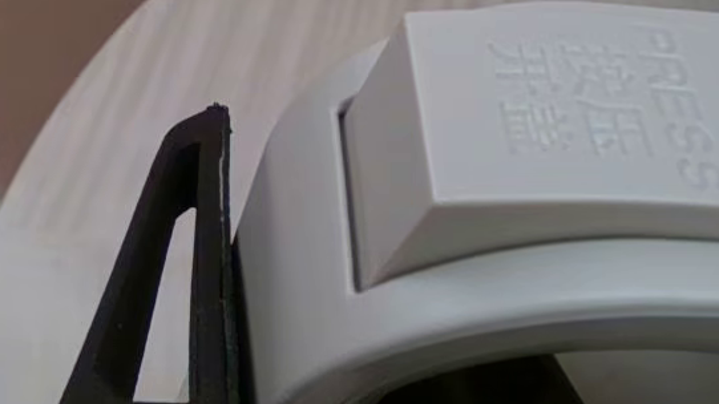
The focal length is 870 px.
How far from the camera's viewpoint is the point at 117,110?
304 millimetres

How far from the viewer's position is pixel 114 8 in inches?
22.33

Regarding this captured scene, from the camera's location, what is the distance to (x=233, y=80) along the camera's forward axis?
0.321m

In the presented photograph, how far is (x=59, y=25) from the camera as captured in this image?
0.587m

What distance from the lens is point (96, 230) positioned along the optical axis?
0.919 feet

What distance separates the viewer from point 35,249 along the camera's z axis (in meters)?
0.272

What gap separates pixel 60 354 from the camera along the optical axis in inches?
10.14

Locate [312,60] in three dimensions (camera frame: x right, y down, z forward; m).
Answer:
(-0.019, -0.055, 0.333)

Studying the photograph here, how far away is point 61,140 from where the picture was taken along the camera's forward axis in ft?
0.963

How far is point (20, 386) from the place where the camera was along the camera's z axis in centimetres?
25.0
